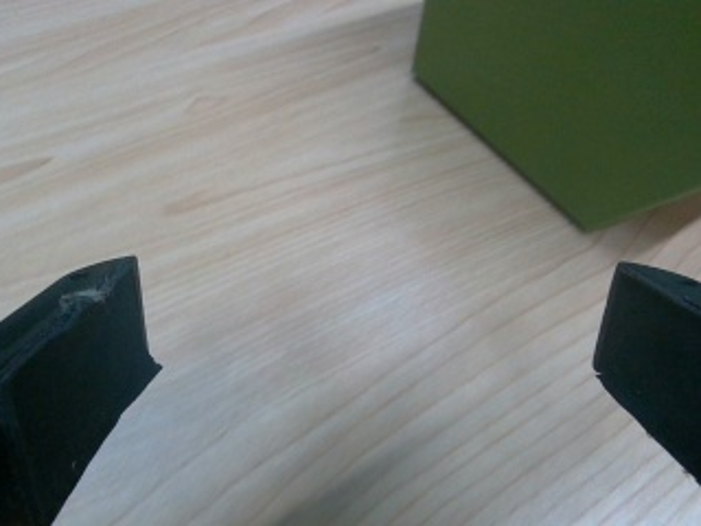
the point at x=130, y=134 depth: 21 cm
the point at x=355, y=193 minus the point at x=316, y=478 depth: 6 cm
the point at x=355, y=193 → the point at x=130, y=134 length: 11 cm
